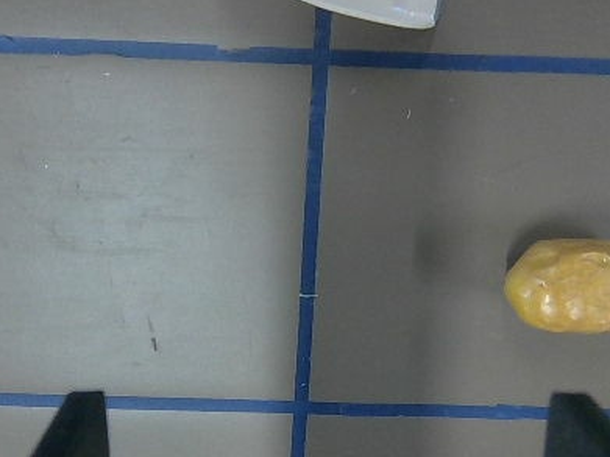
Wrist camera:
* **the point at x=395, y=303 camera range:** 480 mm
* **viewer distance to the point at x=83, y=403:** 132 mm
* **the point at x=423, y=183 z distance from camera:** 467 mm
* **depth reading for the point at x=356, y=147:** 460 mm
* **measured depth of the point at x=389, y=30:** 450 mm
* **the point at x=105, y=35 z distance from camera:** 435 mm
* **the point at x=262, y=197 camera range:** 461 mm
